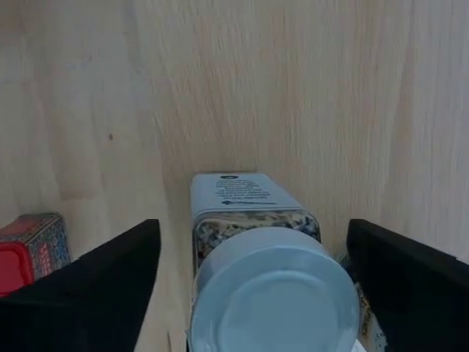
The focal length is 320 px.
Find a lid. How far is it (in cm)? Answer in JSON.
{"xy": [277, 304], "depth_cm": 7.7}
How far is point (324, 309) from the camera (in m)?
0.079
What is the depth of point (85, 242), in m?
0.330
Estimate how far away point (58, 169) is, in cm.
31.2
